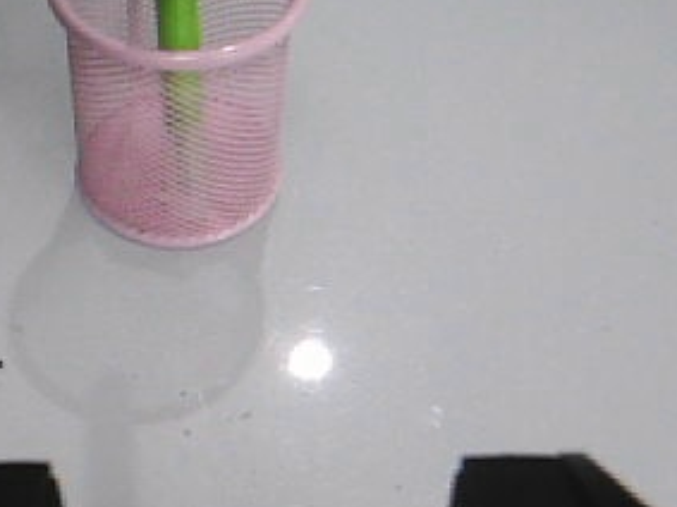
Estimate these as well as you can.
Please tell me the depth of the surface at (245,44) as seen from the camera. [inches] about 14.7 inches
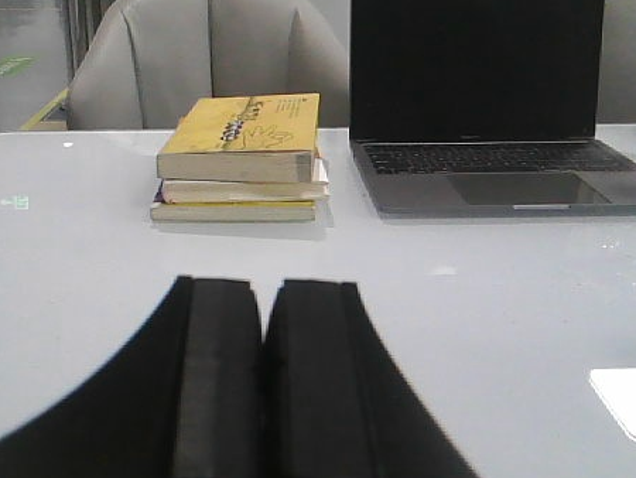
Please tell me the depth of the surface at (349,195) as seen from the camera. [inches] about 28.0 inches
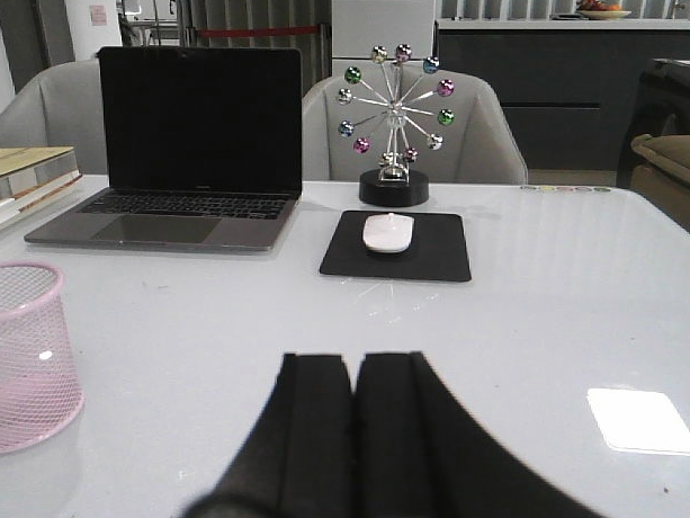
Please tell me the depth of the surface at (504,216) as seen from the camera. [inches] about 29.7 inches
